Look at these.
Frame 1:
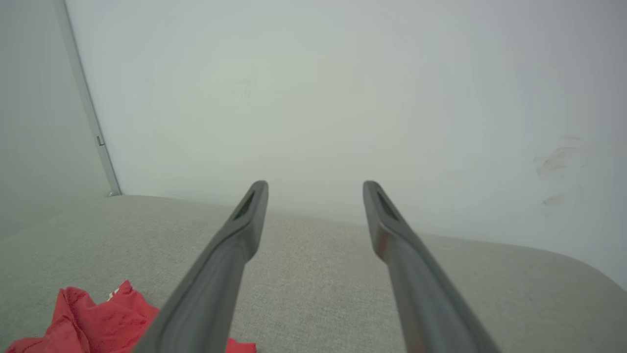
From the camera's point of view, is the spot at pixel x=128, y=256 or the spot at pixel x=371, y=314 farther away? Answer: spot at pixel x=128, y=256
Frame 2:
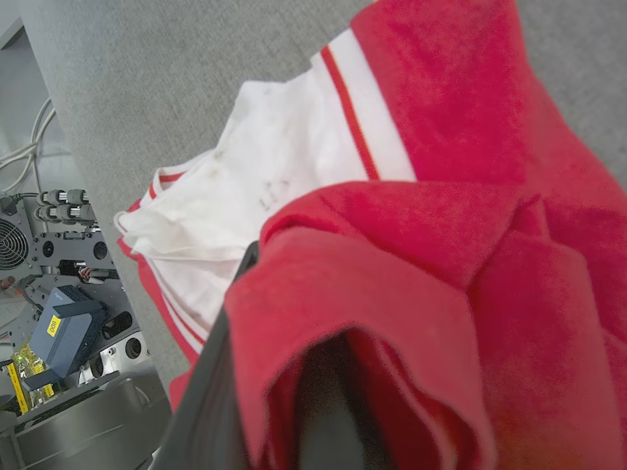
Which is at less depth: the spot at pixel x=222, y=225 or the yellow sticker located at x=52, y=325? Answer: spot at pixel x=222, y=225
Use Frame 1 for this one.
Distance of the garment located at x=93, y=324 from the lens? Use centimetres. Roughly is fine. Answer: 23
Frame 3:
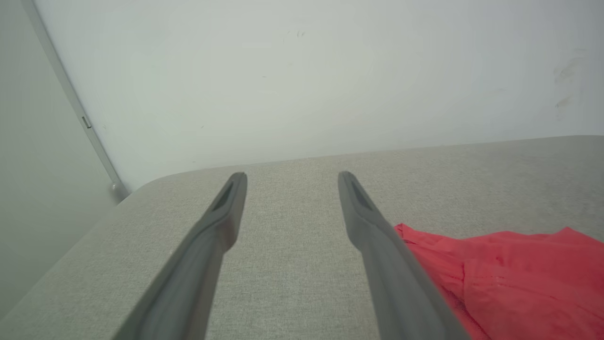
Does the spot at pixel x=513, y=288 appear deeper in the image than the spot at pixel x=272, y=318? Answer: Nope.
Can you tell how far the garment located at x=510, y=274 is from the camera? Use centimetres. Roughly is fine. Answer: 16
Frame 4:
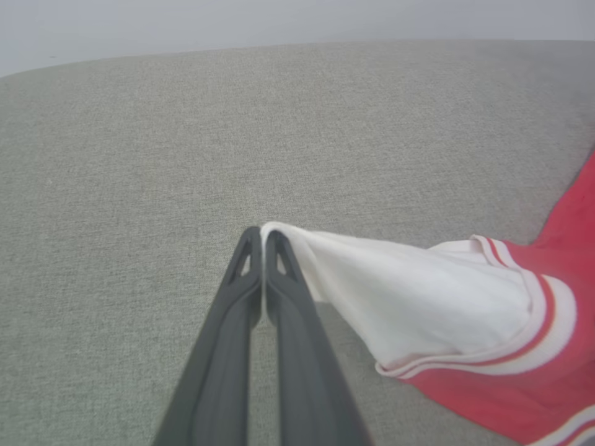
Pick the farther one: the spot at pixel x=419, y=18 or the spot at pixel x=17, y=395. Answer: spot at pixel x=419, y=18
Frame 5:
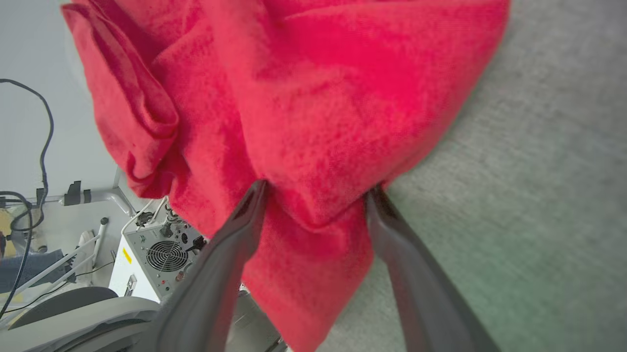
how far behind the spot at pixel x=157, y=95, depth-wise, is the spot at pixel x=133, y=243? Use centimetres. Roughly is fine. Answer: 57
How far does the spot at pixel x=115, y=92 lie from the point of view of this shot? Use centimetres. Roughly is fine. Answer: 11
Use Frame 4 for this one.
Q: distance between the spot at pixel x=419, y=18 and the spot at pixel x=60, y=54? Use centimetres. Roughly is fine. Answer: 74
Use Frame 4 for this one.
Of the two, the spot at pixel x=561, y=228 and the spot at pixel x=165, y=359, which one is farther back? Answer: spot at pixel x=561, y=228
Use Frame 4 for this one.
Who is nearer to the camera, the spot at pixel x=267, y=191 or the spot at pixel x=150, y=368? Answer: spot at pixel x=150, y=368
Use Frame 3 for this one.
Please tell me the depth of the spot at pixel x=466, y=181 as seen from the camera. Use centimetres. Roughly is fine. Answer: 36
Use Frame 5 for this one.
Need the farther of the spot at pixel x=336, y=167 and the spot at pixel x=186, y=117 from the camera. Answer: spot at pixel x=186, y=117
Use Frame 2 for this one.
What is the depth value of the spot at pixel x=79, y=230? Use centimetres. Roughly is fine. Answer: 41
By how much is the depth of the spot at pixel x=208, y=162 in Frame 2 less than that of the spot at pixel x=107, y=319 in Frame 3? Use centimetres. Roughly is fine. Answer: 7
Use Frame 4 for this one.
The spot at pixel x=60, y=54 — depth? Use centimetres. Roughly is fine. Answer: 55
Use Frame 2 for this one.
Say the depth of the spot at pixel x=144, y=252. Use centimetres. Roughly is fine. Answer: 15
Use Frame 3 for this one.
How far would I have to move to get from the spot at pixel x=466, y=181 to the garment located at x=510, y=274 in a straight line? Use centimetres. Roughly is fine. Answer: 23
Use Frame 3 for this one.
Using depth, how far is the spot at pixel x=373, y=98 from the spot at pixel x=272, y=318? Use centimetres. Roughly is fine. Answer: 60
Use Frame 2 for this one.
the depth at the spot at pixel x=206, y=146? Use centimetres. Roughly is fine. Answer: 16
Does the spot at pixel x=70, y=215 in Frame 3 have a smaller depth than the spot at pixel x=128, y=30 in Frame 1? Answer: Yep.
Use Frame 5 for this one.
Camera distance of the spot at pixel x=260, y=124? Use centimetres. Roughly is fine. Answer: 11
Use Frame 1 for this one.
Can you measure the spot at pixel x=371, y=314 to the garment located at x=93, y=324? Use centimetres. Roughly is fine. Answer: 30
